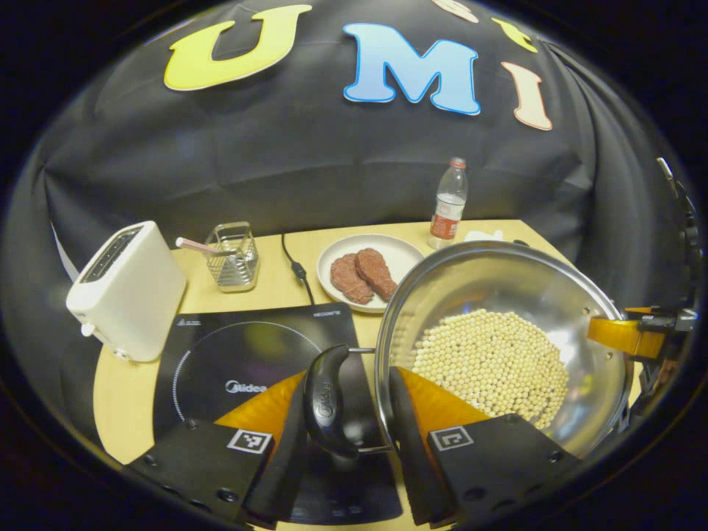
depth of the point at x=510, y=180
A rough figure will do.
From the viewpoint of this photo, the point at x=510, y=180 is 0.56 m away.
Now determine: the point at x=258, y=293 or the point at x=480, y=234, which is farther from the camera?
Comparing how far the point at x=258, y=293 and the point at x=480, y=234 are from the camera, the farther is the point at x=480, y=234.
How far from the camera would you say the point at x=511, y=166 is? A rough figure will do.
The camera sees the point at x=511, y=166 at a depth of 0.53 m.
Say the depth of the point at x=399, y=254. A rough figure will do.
The camera sees the point at x=399, y=254 at a depth of 0.48 m.
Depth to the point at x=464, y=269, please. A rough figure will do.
From the viewpoint of this photo, the point at x=464, y=269 is 0.22 m away.
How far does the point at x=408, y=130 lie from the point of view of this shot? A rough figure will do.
From where the picture was taken, the point at x=408, y=130 is about 0.44 m away.
